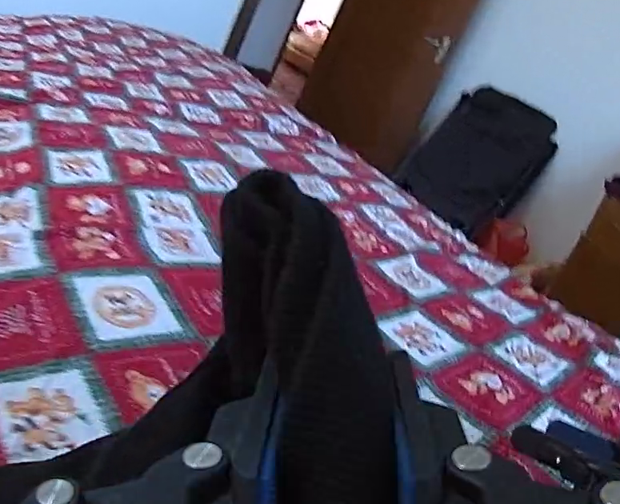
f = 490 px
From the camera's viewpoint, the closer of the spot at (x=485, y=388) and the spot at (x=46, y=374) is the spot at (x=46, y=374).
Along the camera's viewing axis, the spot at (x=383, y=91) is 272.4 cm out.
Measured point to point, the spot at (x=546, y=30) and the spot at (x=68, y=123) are 227.4 cm apart.
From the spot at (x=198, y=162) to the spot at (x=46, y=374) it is 43.7 cm.
